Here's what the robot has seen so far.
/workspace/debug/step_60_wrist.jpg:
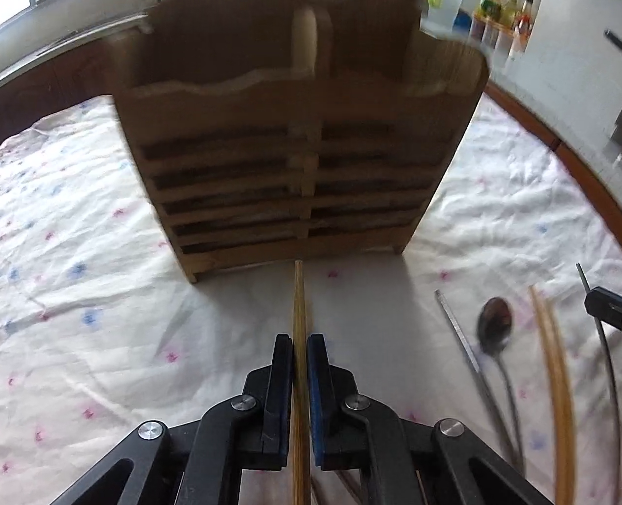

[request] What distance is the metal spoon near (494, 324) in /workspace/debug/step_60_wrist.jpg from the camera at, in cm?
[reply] Looks like 15.4 centimeters.
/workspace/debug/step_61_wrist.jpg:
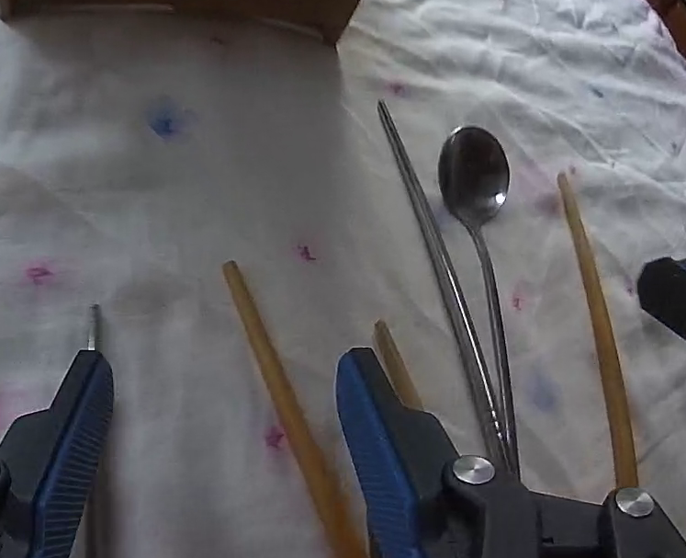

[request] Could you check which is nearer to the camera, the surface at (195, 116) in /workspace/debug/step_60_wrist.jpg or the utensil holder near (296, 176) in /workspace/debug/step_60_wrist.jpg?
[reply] Should be the surface at (195, 116) in /workspace/debug/step_60_wrist.jpg.
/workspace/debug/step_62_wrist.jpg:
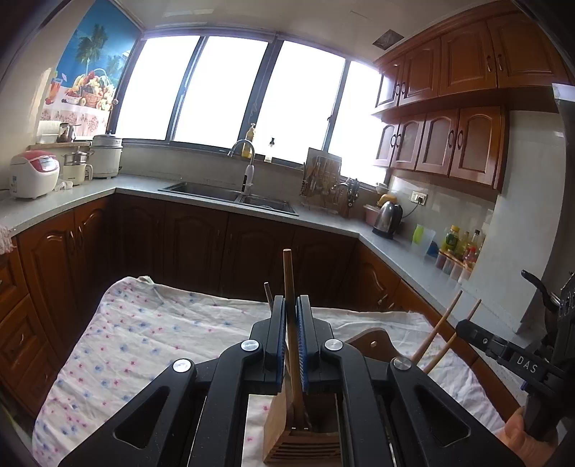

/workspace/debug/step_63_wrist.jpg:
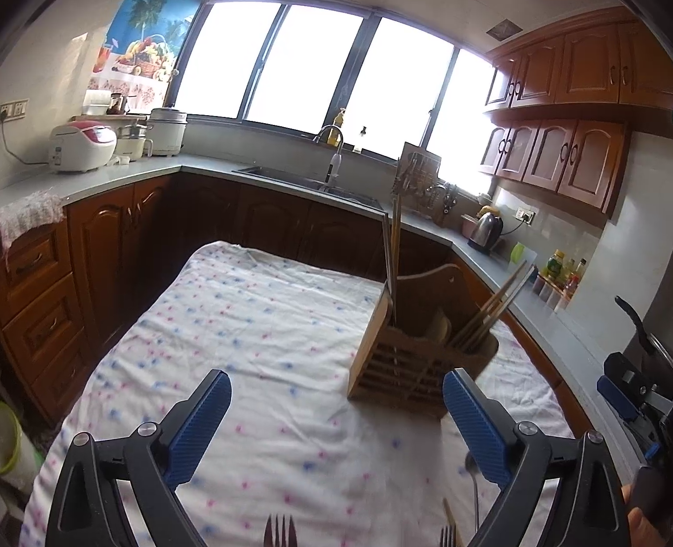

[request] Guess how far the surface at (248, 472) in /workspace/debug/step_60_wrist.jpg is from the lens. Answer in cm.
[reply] About 11.0 centimeters.
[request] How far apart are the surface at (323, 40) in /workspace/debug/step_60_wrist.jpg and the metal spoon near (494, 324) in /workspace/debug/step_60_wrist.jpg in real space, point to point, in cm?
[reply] About 17.0 centimeters.
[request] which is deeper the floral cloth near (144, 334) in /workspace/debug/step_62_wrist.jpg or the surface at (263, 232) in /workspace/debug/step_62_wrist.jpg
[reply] I think the surface at (263, 232) in /workspace/debug/step_62_wrist.jpg.
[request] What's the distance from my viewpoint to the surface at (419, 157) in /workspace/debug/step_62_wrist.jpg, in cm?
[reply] The surface at (419, 157) in /workspace/debug/step_62_wrist.jpg sits about 111.7 centimeters away.
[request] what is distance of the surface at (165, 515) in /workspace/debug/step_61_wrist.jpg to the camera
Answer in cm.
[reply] 12.5 centimeters from the camera.
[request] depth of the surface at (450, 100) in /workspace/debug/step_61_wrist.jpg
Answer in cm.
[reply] About 23.3 centimeters from the camera.
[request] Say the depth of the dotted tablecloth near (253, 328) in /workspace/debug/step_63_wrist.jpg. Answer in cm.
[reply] The dotted tablecloth near (253, 328) in /workspace/debug/step_63_wrist.jpg sits about 37.8 centimeters away.
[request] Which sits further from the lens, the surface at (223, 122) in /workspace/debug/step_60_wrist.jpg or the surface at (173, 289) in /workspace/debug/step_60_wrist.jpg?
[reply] The more distant is the surface at (173, 289) in /workspace/debug/step_60_wrist.jpg.
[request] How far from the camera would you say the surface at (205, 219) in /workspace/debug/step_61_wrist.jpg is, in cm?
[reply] Its depth is about 16.3 centimeters.
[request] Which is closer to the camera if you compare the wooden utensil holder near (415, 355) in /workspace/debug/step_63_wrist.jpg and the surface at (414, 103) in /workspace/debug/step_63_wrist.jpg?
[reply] The wooden utensil holder near (415, 355) in /workspace/debug/step_63_wrist.jpg is nearer the lens.
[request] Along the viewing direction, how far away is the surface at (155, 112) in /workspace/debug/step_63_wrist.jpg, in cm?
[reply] 115.2 centimeters from the camera.
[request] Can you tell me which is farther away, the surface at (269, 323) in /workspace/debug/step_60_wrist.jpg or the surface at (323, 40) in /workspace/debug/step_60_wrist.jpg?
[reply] The surface at (269, 323) in /workspace/debug/step_60_wrist.jpg is the farther one.
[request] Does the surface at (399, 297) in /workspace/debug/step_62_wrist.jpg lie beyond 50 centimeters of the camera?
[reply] Yes
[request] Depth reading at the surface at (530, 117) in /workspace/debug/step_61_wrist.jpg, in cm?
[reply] The camera is 25.2 centimeters from the surface at (530, 117) in /workspace/debug/step_61_wrist.jpg.
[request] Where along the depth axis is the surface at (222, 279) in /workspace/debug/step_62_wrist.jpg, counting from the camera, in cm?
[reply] I'd say 119.5 centimeters.
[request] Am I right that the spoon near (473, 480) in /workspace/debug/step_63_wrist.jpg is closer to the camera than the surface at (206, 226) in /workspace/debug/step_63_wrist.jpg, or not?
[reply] Yes
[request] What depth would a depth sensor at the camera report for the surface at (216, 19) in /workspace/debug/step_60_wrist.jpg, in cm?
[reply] It's 10.2 centimeters away.
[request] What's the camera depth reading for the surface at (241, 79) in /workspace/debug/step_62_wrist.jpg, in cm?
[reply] I'd estimate 142.2 centimeters.
